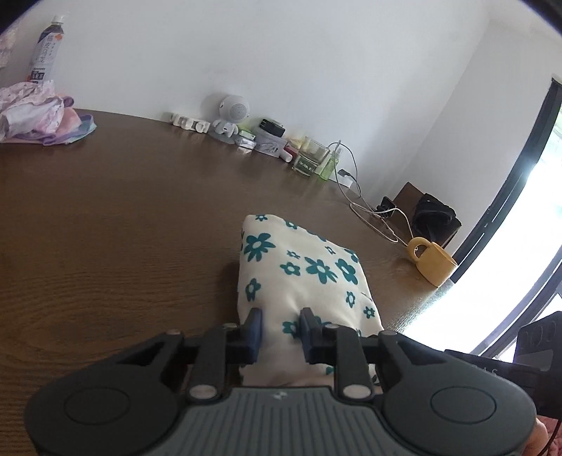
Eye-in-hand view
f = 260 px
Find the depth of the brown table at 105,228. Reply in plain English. I'd say 197 mm.
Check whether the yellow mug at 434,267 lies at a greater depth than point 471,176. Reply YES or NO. NO
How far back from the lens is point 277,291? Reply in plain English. It's 160 mm away.
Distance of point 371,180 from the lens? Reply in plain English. The depth is 1356 mm.
